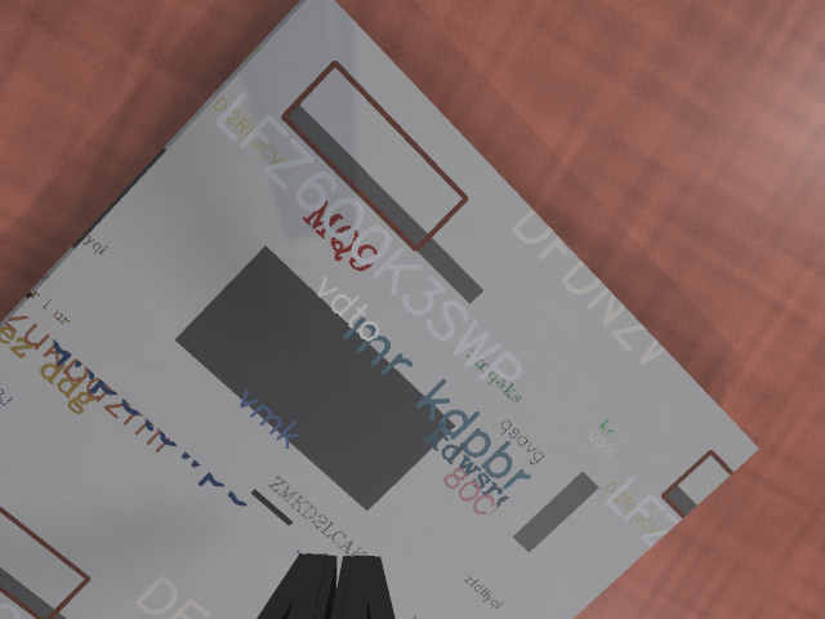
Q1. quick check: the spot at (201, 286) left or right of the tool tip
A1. left

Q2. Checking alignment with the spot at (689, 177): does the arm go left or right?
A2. right

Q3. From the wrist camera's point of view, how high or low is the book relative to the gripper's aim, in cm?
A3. 2.4 cm up

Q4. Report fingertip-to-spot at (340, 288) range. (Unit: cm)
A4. about 5.4 cm

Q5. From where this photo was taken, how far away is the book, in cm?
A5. about 13.8 cm

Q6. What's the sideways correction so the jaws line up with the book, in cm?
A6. 0.4 cm left

